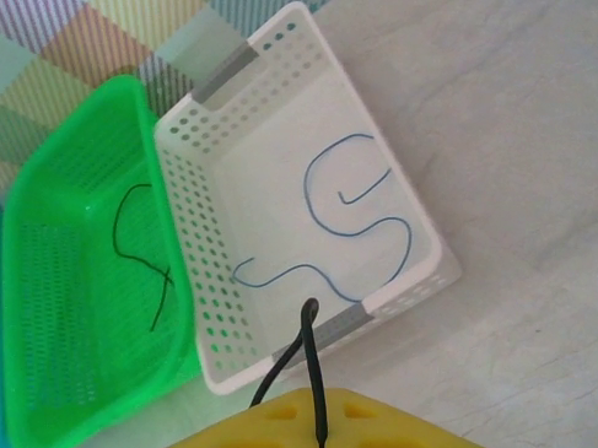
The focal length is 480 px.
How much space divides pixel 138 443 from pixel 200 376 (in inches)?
4.26

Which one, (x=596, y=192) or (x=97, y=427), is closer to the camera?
(x=596, y=192)

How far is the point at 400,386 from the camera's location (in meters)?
0.368

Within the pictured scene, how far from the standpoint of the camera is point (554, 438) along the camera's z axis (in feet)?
0.986

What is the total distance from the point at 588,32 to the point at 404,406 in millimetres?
321

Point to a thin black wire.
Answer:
(311, 346)

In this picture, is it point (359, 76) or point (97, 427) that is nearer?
point (97, 427)

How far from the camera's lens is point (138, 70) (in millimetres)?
586

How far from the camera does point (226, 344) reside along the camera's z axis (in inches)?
15.99

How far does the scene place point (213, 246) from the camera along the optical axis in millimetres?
477

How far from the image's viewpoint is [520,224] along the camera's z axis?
0.352 metres

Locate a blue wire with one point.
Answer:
(306,177)

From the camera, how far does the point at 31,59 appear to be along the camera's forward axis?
1.772ft

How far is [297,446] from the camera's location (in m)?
0.069

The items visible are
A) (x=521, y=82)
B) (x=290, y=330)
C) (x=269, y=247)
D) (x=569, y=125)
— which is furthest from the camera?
(x=269, y=247)

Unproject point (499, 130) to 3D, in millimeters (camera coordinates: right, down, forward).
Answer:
(161, -75, 383)

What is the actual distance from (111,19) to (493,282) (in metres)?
0.468

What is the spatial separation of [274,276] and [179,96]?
0.303 metres

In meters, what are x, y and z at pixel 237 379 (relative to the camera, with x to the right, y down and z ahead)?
(-0.045, 0.114, 0.353)
